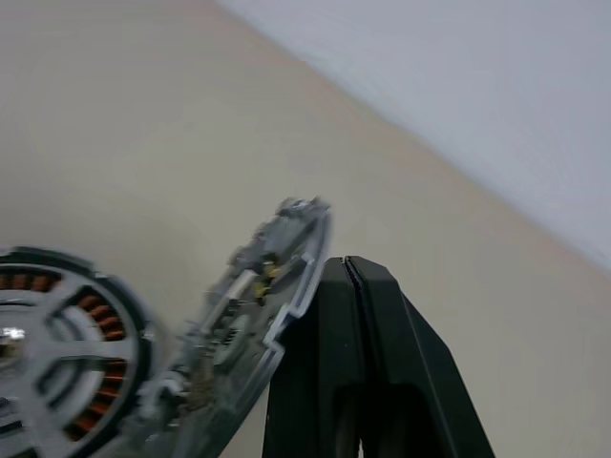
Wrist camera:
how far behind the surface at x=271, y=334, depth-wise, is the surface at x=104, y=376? About 68mm further away.
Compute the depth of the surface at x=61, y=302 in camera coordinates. Somewhere near 153mm.
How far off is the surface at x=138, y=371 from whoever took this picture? 143mm from the camera.
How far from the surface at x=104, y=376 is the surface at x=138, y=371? My estimate is 13mm.
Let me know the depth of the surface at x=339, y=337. Depth: 62mm.
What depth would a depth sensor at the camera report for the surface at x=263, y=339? 66mm, roughly.
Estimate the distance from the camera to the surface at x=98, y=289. Around 168mm.
